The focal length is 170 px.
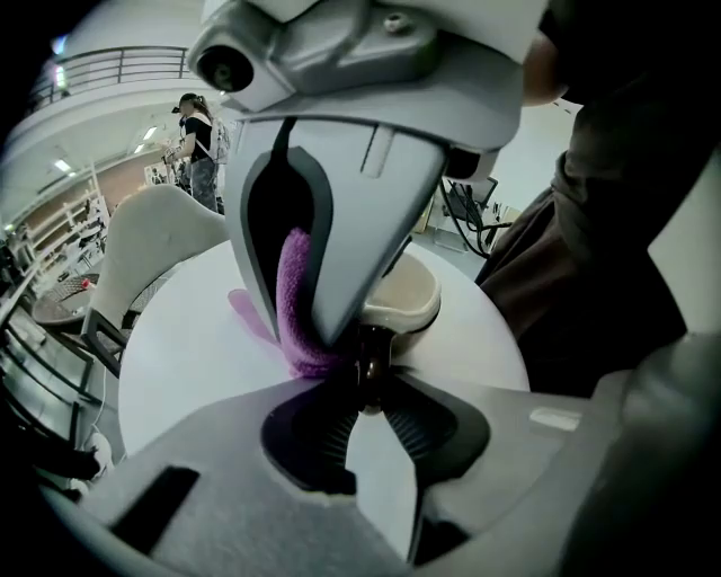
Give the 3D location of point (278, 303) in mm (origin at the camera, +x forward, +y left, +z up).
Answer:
(85, 47, -10)

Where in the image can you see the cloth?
(295, 305)

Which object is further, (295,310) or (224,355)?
(224,355)

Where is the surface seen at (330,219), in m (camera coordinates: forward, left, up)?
(0.064, 0.014, 0.026)

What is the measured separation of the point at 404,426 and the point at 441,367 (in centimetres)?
10.4

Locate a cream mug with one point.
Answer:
[408,298]

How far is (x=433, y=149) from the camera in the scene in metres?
0.04

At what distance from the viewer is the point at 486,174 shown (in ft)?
0.25

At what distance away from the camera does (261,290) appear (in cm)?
9.4

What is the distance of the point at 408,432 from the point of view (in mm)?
64

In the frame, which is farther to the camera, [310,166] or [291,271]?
[291,271]

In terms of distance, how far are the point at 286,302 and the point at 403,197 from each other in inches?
2.82

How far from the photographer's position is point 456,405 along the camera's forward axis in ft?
0.15

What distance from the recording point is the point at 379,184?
2.06 inches

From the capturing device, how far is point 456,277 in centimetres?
28.7

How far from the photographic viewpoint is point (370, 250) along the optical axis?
2.49 inches

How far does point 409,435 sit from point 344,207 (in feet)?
0.34

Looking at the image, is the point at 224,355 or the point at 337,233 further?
the point at 224,355

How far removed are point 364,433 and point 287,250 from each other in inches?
5.48
